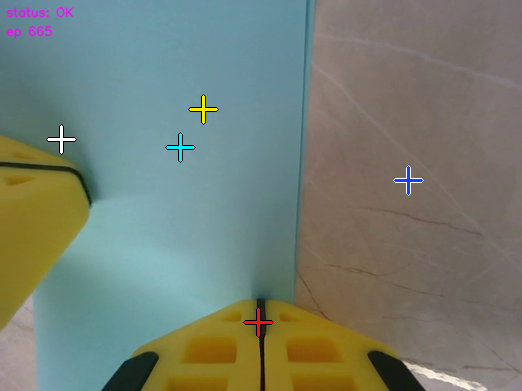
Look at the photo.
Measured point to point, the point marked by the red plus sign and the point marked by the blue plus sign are 1.8 in apart.
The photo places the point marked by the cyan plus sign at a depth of 3.1 in.
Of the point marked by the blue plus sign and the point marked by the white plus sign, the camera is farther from the point marked by the white plus sign.
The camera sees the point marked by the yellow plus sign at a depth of 2.9 in.
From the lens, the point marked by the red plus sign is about 2.9 in away.
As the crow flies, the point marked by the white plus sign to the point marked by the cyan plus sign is 1.6 in.
